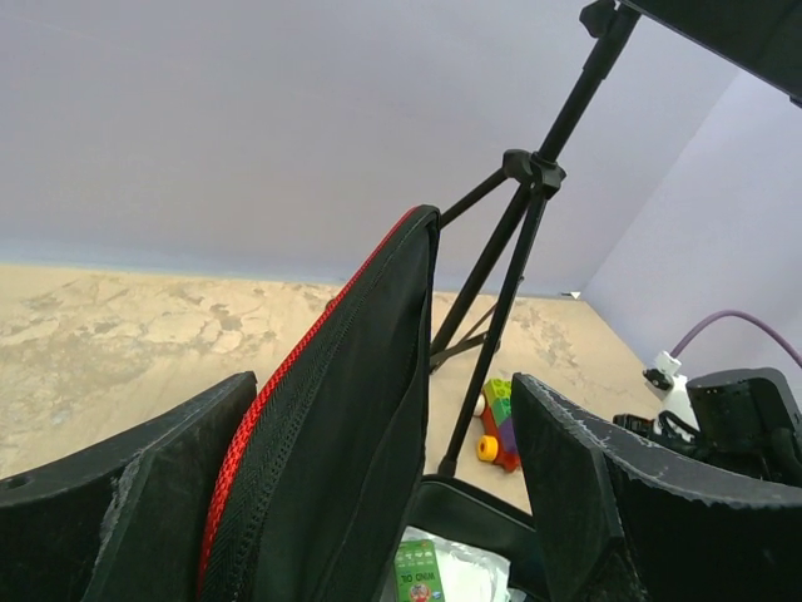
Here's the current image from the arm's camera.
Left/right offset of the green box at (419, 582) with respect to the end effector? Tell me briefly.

Probably 0.016 m right.

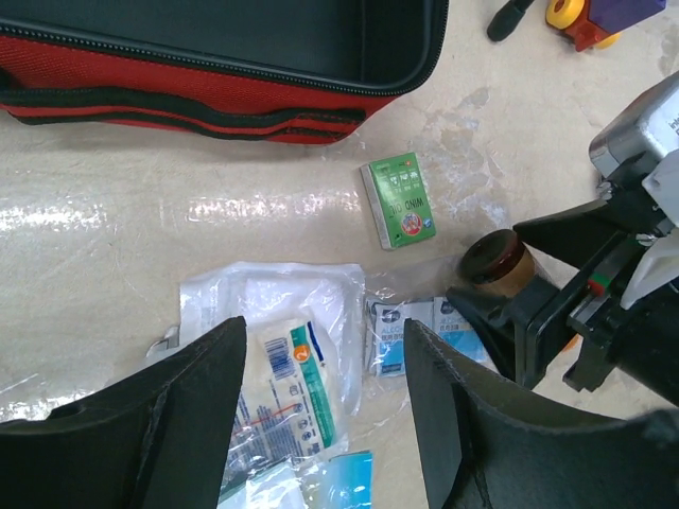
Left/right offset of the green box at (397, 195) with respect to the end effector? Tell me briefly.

Probably 0.042 m right.

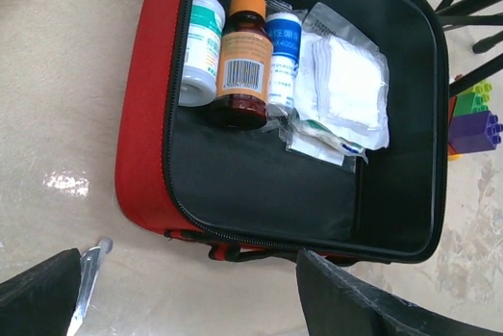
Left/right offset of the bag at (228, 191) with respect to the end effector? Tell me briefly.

Probably 0.025 m right.

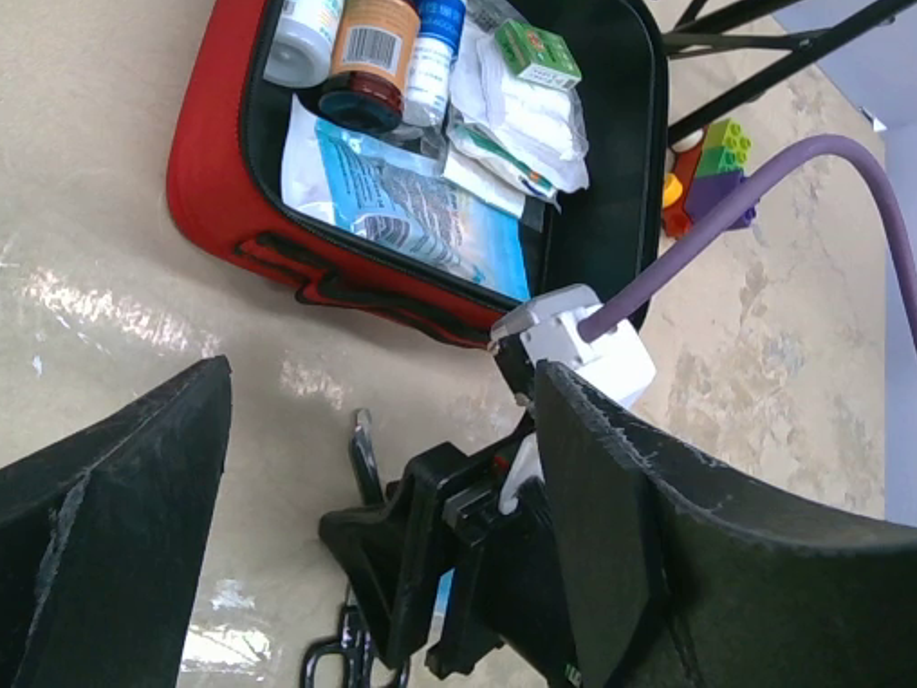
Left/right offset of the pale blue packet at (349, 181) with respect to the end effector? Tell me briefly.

Probably 0.025 m left.

